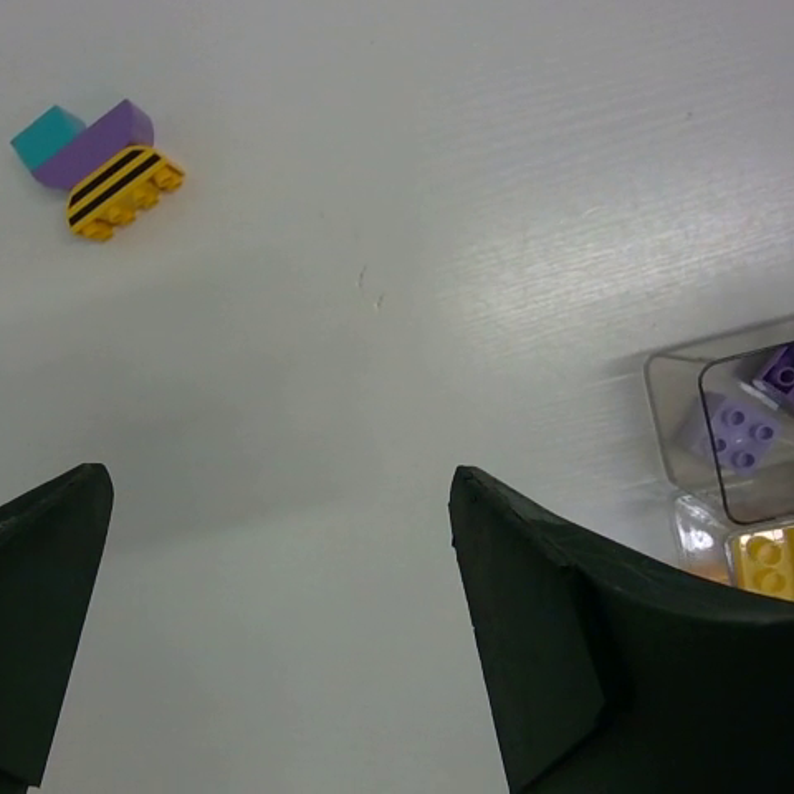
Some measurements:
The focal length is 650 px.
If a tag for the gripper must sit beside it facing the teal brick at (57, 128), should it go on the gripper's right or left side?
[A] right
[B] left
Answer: [B]
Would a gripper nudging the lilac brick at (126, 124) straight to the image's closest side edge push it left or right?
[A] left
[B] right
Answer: [A]
